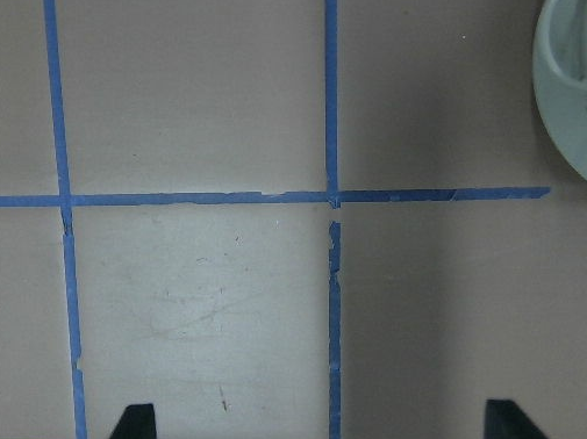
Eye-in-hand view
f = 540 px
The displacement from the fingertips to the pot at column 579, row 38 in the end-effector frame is 17.7 cm to the right, 15.1 cm up and 19.6 cm forward.
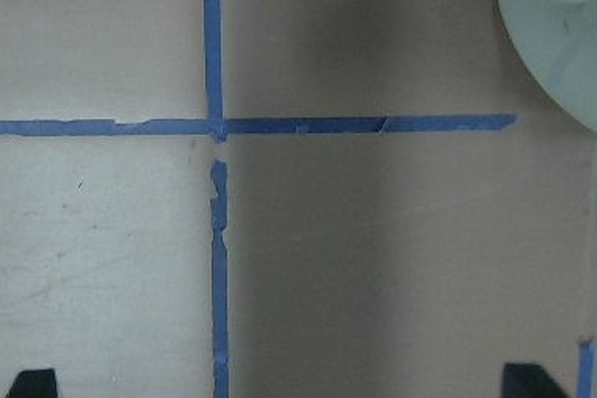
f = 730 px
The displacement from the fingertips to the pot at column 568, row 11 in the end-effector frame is 14.6 cm to the right, 8.8 cm up and 18.4 cm forward.
